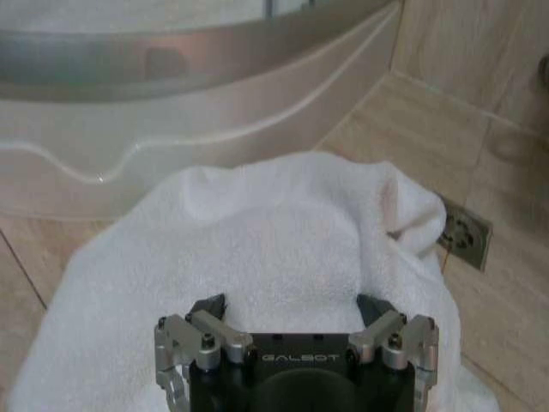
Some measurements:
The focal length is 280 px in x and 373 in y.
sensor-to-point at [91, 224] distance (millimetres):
405
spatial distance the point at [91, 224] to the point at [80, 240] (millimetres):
22
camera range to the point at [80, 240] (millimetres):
397
